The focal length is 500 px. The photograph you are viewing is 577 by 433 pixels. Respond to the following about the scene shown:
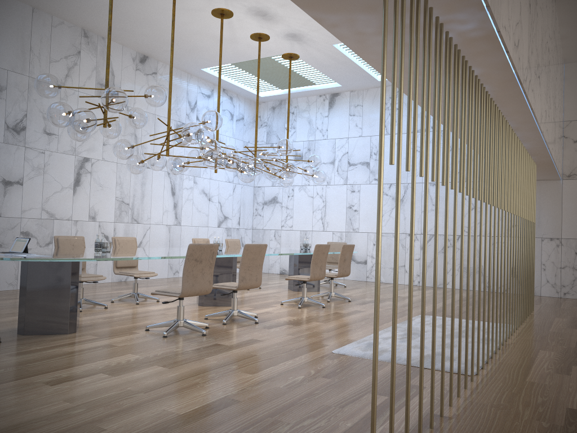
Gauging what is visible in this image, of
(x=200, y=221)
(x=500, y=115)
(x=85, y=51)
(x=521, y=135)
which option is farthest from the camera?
(x=200, y=221)

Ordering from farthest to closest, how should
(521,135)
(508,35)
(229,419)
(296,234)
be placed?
(296,234) > (521,135) > (508,35) > (229,419)

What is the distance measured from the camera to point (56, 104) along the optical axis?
17.7 feet

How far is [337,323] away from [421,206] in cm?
646

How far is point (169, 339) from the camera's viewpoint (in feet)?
16.9

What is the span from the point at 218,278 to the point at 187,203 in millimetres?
5135

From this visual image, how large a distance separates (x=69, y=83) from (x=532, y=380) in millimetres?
9077

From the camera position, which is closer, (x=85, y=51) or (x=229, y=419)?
(x=229, y=419)

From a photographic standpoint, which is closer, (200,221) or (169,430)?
(169,430)

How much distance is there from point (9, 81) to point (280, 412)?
7.98m

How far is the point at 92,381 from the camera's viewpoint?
366 centimetres

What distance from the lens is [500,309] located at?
5.25m

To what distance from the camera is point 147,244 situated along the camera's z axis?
36.8 feet

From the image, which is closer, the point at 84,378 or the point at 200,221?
the point at 84,378

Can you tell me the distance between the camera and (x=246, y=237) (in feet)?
47.5

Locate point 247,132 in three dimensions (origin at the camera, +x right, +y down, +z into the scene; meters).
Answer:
(-1.18, -2.44, 14.46)

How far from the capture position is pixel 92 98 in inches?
392

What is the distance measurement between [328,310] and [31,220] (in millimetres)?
5527

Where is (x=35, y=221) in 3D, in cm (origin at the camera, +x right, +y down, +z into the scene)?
(-453, 10, 897)

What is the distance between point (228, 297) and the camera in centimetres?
761

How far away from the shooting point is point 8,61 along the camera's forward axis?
8510 mm

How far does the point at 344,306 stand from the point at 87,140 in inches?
236

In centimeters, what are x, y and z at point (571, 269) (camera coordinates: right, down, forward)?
(593, 111, 1046)
